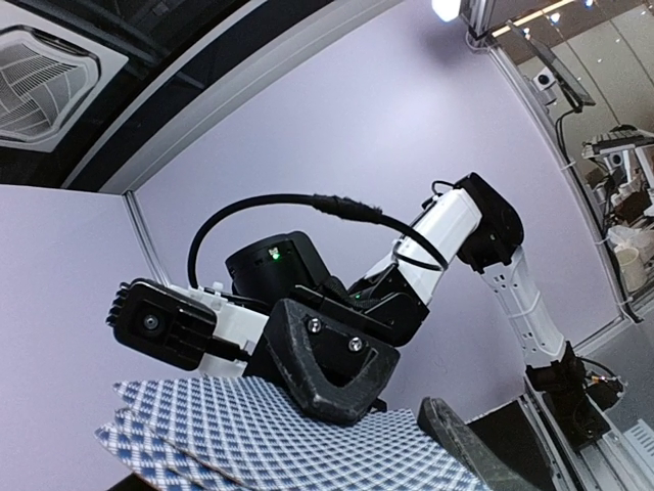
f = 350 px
Measured from the camera, the farther of point (159, 30) and point (82, 167) is point (82, 167).
Measured from the camera, the farther of point (323, 127) and point (316, 342) is point (323, 127).
Measured from the camera, the farther of point (482, 181) and point (577, 252) is point (577, 252).
The distance from point (577, 252) to point (159, 30) is 242.1 centimetres.
In camera coordinates, point (579, 344) has a depth of 63.3 centimetres.
Straight-line distance, point (482, 181) to point (316, 342): 35.5 centimetres.
